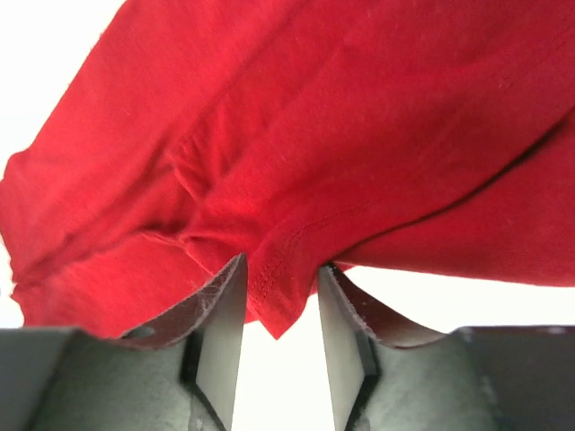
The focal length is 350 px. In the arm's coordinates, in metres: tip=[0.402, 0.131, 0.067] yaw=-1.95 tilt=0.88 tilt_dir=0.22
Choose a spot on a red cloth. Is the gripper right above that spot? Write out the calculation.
Red cloth: at (390, 134)
Where the gripper would land: (304, 254)
Offset right in the picture ~ 0.032 m
Offset up in the picture ~ 0.055 m
Picture right, in the arm's axes = (cos(yaw), sin(yaw)) = (cos(-1.95), sin(-1.95)) = (-0.370, -0.929)
Picture up, in the arm's axes = (-sin(yaw), cos(yaw)) = (0.929, -0.370)
Move = offset right * picture right + offset up * picture up = 0.032 * (-0.370, -0.929) + 0.055 * (0.929, -0.370) = (0.039, -0.050) m
Target = tip + move = (0.402, 0.131) + (0.039, -0.050) = (0.441, 0.081) m
Distance to move = sqrt(0.039**2 + (-0.050)**2) = 0.063 m
Lined up (within 0.02 m)? 0.063 >= 0.02, so no
